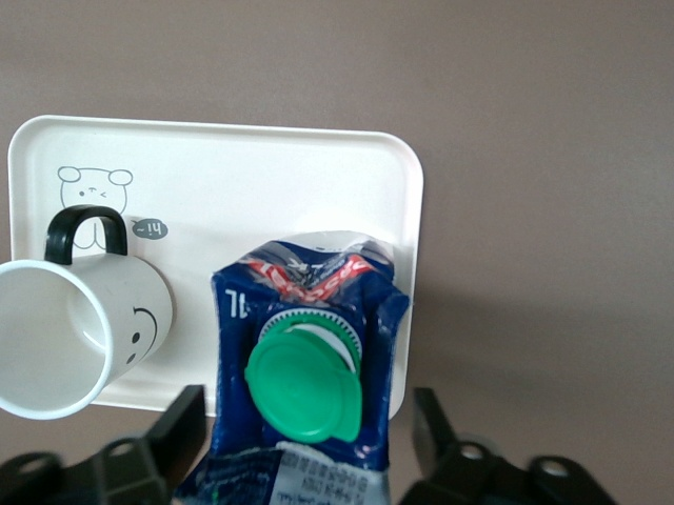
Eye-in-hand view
What's the horizontal offset of the tray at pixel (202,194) from the tool tip in this view?
[A] left by 9 centimetres
[B] right by 9 centimetres
A
am i left of the cup at pixel (82,320)
[A] No
[B] Yes
A
If I want the jaws centered on the tray vertically in the wrist view, how far up or down do I go?
[A] up by 9 centimetres
[B] down by 9 centimetres
A
Report the distance the tray lies ahead of the fingertips along the gripper's heading.
[A] 28 centimetres
[B] 53 centimetres
[C] 15 centimetres
[D] 8 centimetres
C
Distance the end effector must still advance to draw level with the cup at pixel (82,320)?
[A] 6 centimetres
[B] 9 centimetres
[C] 15 centimetres
C
